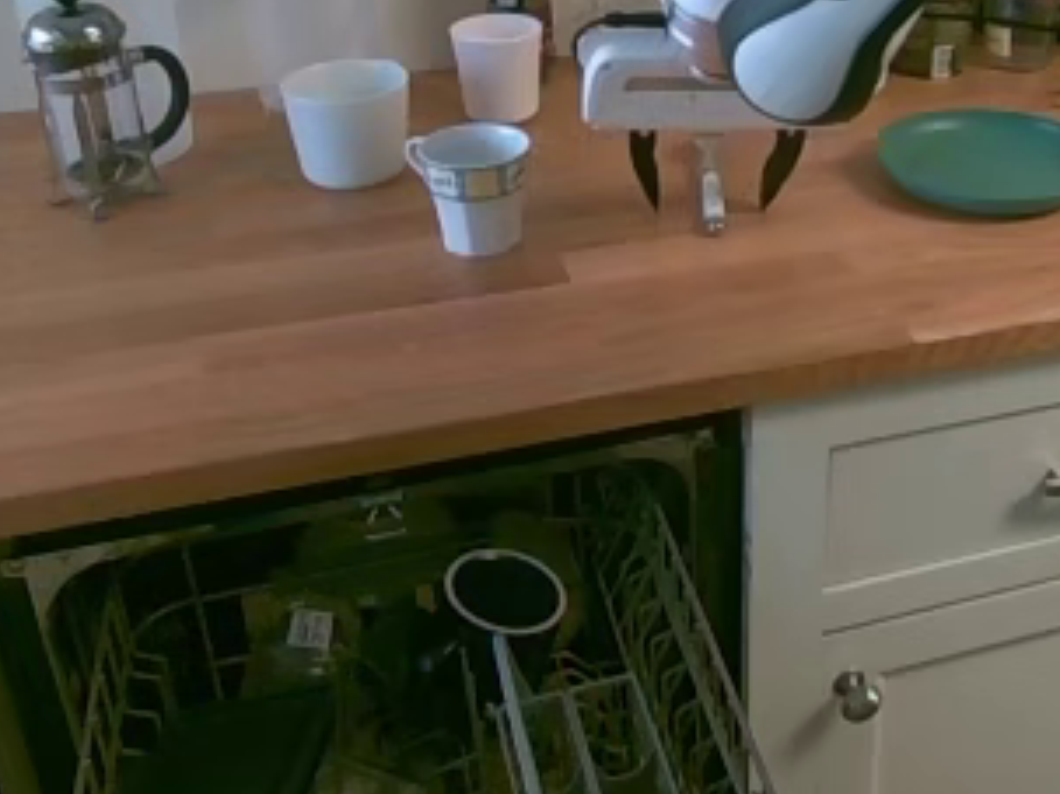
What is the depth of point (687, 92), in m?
0.985
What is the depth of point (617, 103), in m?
0.989
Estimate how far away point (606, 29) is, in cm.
95.5
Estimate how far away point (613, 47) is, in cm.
95.8
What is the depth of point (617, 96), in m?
0.985
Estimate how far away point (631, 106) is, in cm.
99.3
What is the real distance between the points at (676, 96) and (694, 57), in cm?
5.8
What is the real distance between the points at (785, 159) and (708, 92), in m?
0.097
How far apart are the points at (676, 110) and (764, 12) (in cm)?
22.6
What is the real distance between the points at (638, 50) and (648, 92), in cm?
3.8
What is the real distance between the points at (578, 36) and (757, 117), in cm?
14.2
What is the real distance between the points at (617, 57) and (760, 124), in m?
0.121
